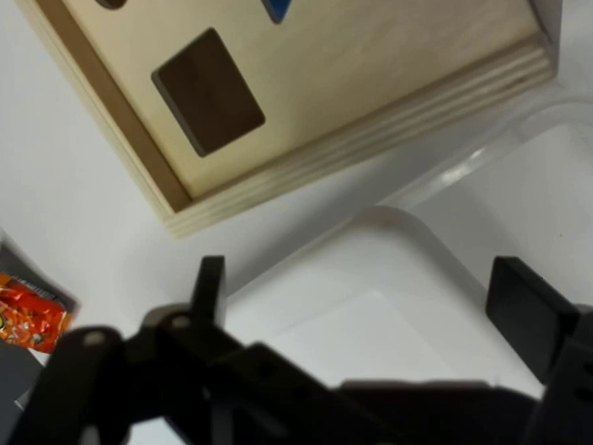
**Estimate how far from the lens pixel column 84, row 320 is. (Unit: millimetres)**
Seen from the camera, pixel column 84, row 320 lies at a depth of 561 mm.

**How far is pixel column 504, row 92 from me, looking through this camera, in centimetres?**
From the viewpoint of this photo, pixel column 504, row 92 is 11.8 cm away.

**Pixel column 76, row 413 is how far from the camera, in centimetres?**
Pixel column 76, row 413 is at a depth of 8.4 cm.

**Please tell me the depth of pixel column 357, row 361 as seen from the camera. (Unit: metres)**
Pixel column 357, row 361 lies at roughly 0.210 m from the camera.

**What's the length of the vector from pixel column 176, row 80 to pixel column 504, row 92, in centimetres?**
The distance of pixel column 176, row 80 from pixel column 504, row 92 is about 10.8 cm.

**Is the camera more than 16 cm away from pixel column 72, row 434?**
No.

